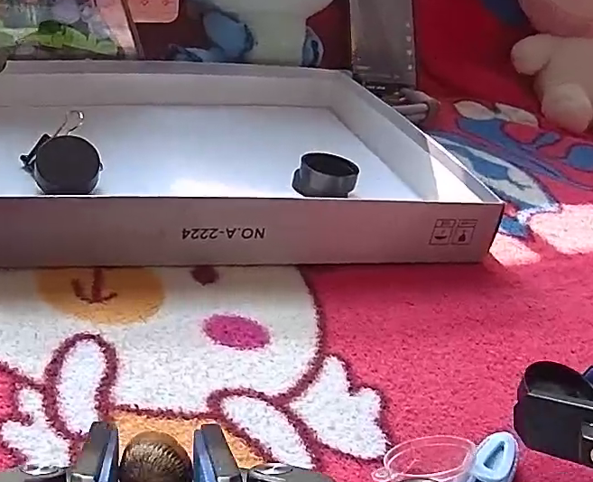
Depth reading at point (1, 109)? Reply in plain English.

Around 16.8 inches.

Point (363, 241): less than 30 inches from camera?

Yes

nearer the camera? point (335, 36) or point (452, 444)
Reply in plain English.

Point (452, 444) is the nearer one.

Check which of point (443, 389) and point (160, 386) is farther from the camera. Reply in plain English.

Point (443, 389) is deeper.

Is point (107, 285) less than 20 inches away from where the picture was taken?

Yes

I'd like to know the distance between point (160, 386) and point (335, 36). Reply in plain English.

About 17.9 inches.

